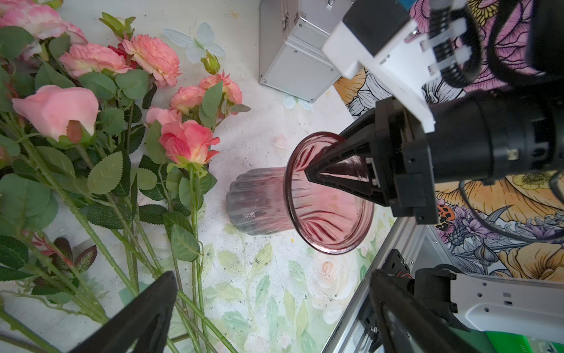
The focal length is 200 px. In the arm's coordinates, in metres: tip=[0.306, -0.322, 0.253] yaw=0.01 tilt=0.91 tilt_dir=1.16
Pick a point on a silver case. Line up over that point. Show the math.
Silver case: pixel (296, 23)
Going straight down, the gripper lands at: (201, 257)
Gap right in the picture ≈ 0.094 m
Gap up in the picture ≈ 0.349 m
Picture right, in the arm's axes = (cos(yaw), sin(yaw)) = (cos(0.01), sin(0.01)) = (1.000, 0.010)
Picture up, in the arm's axes = (-sin(yaw), cos(yaw)) = (-0.010, 1.000)
Move = gap right × picture right + gap up × picture up = 0.094 × (1.000, 0.010) + 0.349 × (-0.010, 1.000) = (0.091, 0.350) m
Goal = tip + move = (0.306, -0.322) + (0.091, 0.350) = (0.397, 0.028) m
Length of the move = √(0.091² + 0.350²) = 0.362 m
Lined up before the move (within 0.02 m)? 0.362 ≥ 0.02, so no
